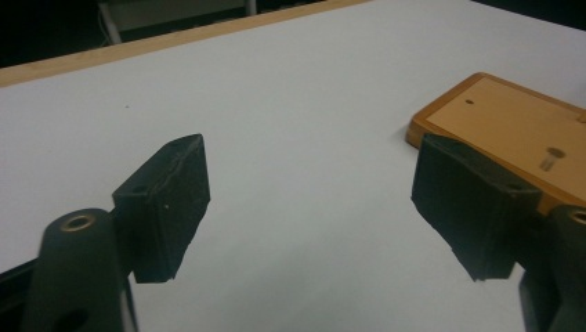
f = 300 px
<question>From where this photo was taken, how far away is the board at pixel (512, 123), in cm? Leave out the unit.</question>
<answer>22.6</answer>
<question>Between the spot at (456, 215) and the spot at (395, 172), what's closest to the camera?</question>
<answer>spot at (456, 215)</answer>
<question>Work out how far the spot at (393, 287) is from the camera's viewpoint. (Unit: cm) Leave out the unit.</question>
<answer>15.2</answer>
